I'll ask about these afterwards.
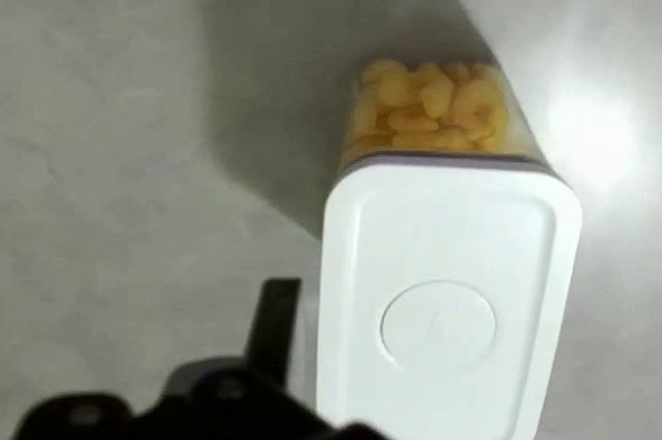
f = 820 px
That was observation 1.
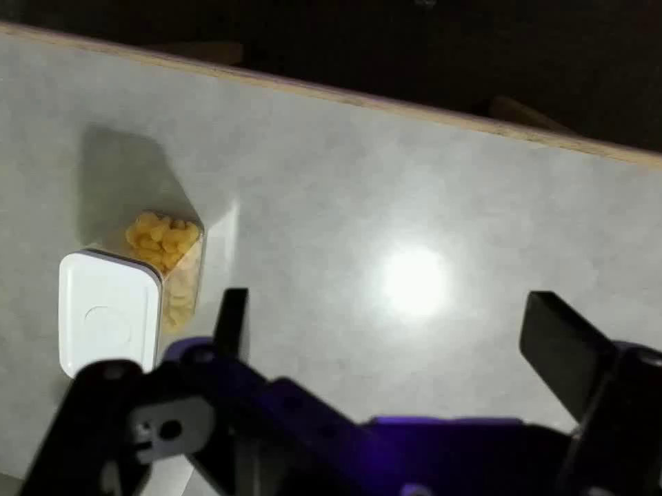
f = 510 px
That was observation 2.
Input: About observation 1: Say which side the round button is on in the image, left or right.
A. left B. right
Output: B. right
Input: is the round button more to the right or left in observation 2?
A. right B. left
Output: B. left
